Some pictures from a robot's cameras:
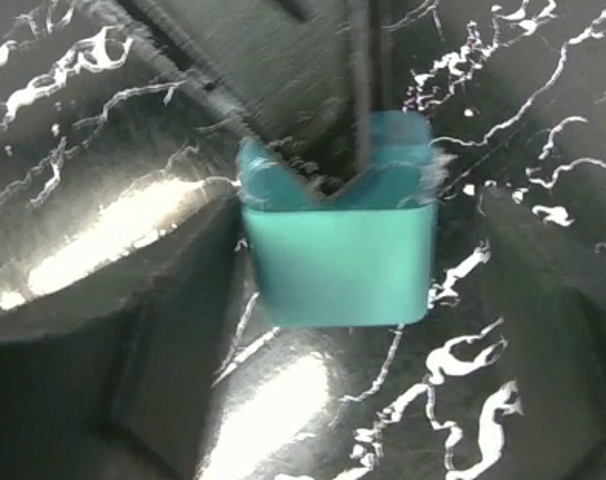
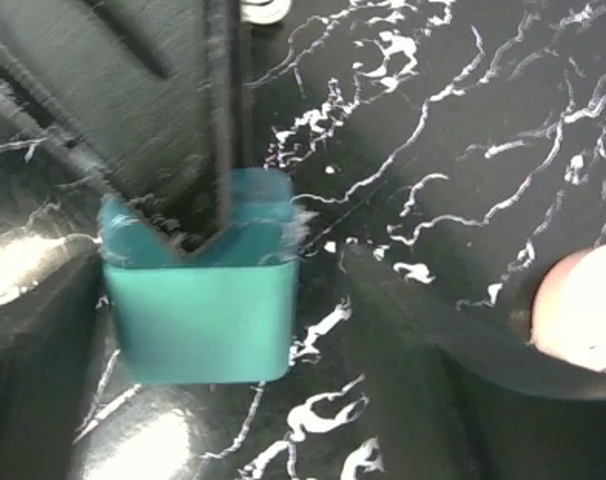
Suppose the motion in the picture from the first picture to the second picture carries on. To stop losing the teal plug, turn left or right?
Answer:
Left
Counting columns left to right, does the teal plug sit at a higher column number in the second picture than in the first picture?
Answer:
No
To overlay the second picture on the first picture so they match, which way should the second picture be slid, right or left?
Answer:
Right
